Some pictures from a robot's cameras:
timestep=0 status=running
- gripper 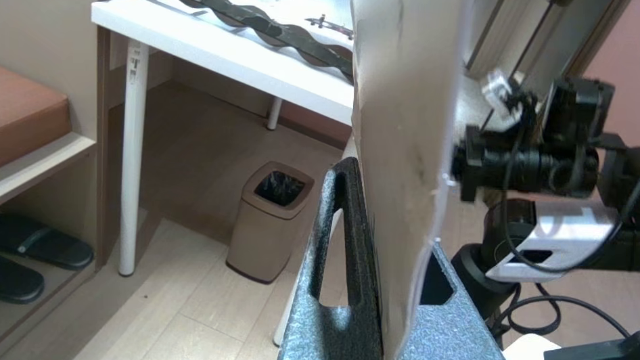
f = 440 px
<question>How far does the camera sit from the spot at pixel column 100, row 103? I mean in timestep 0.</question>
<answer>It's roughly 89.4 centimeters from the lens.</answer>
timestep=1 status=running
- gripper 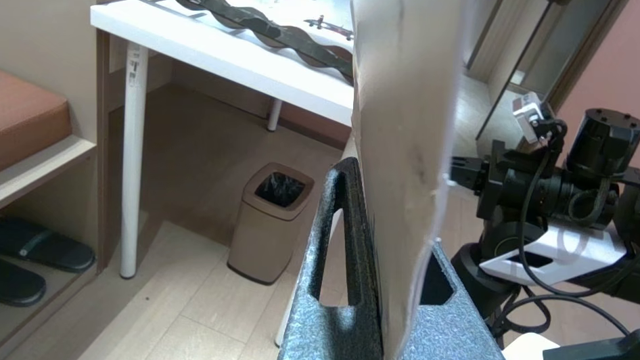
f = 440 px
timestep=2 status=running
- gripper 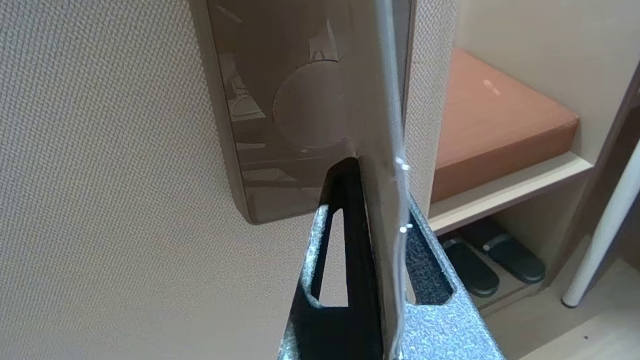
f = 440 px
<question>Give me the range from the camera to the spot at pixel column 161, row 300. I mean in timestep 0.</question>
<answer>115.0 centimeters or so.</answer>
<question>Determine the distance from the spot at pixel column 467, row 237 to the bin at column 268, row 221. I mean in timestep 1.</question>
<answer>99.6 centimeters or so.</answer>
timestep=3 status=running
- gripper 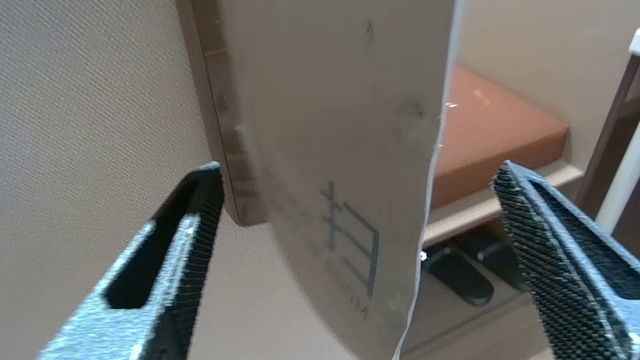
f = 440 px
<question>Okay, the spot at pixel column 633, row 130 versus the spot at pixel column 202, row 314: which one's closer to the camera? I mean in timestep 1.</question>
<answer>The spot at pixel column 633, row 130 is nearer the lens.</answer>
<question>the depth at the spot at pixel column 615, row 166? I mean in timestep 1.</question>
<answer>I'd say 39.6 centimeters.</answer>
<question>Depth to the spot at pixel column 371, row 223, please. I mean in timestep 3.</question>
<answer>Depth: 10.4 centimeters.</answer>
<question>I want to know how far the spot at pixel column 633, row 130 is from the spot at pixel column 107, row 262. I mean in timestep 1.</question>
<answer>Roughly 121.0 centimeters in a straight line.</answer>
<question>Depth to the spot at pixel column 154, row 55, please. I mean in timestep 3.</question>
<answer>Approximately 14.8 centimeters.</answer>
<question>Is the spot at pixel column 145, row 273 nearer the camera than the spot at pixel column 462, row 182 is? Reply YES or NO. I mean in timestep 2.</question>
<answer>YES.</answer>
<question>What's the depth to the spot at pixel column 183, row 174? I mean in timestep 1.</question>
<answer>Looks like 160.1 centimeters.</answer>
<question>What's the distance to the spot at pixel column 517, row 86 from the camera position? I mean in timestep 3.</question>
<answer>The camera is 97.3 centimeters from the spot at pixel column 517, row 86.</answer>
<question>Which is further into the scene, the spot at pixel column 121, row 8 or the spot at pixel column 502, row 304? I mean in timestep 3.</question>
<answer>The more distant is the spot at pixel column 502, row 304.</answer>
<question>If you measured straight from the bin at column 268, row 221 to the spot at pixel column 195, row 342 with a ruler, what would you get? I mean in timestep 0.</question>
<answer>My estimate is 35.4 centimeters.</answer>
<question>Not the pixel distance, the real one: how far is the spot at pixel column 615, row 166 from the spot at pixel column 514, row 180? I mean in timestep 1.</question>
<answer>8.8 centimeters or so.</answer>
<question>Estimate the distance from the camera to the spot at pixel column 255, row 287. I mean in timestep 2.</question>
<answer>Roughly 22.0 centimeters from the viewpoint.</answer>
